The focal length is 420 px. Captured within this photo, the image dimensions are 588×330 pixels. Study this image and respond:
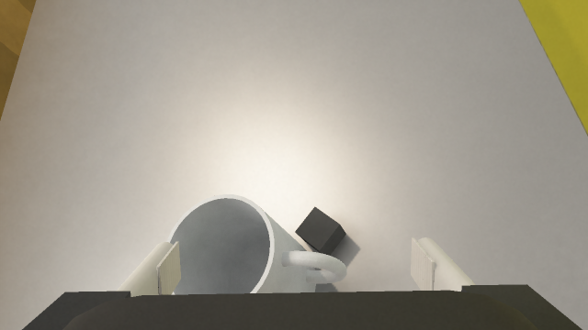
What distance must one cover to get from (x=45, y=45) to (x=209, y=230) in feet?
1.661

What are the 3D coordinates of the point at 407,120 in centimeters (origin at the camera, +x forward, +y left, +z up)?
(39.3, -10.7, 4.2)

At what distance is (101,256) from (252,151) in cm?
19.2

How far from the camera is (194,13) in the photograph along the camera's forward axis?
56.3 centimetres

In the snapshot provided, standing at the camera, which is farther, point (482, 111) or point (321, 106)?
point (321, 106)

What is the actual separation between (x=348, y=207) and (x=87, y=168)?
32.2 centimetres

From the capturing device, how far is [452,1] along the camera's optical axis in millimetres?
438

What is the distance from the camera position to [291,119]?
0.435 m

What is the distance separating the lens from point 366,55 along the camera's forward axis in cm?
44.2

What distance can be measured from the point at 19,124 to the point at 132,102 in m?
0.185

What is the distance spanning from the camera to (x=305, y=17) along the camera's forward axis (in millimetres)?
494

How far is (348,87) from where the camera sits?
43.1 centimetres

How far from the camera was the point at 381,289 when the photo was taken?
13.15 inches

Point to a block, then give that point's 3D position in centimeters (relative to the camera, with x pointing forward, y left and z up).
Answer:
(321, 232), at (34.2, -2.2, -5.6)

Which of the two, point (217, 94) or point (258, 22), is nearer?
point (217, 94)

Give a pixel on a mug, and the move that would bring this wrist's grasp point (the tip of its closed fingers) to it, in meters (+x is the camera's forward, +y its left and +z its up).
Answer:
[242, 250], offset (0.216, 0.048, -0.042)

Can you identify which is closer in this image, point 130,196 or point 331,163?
point 331,163

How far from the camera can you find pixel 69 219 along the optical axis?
47.0 centimetres

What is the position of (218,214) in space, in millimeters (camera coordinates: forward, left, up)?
(317, 58, -38)
